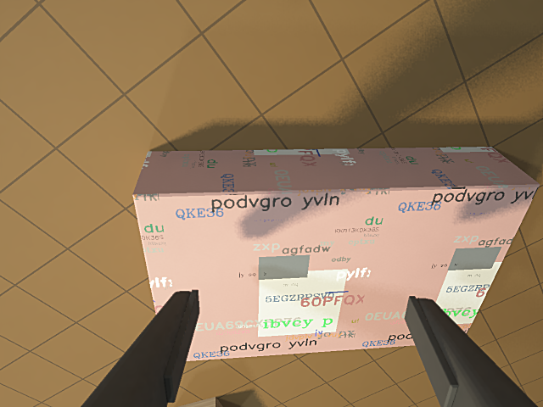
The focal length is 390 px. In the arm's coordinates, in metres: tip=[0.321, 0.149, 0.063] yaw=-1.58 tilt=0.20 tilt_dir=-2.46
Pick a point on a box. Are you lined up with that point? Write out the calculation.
Box: pixel (325, 241)
Going straight down, the gripper lands at: (289, 245)
Error right in the picture ≈ 0.014 m
Error up in the picture ≈ 0.001 m
Picture right, in the arm's axes = (cos(yaw), sin(yaw)) = (cos(-1.58), sin(-1.58)) = (-0.009, -1.000)
Picture up, in the arm's axes = (-sin(yaw), cos(yaw)) = (1.000, -0.009)
Move = error right · picture right + error up · picture up = 0.014 · (-0.009, -1.000) + 0.001 · (1.000, -0.009) = (0.001, -0.014) m
Goal = tip + move = (0.321, 0.149) + (0.001, -0.014) = (0.322, 0.135) m
Length of the move = √(0.001² + (-0.014)²) = 0.014 m
Lined up (within 0.02 m)? 0.014 < 0.02, so yes
